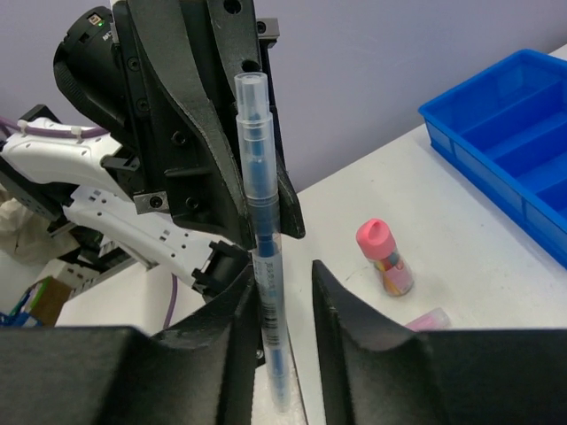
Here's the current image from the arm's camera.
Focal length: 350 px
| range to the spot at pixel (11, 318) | 208.2 cm. |
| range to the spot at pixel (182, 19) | 13.3 cm. |
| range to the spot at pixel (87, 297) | 87.3 cm. |
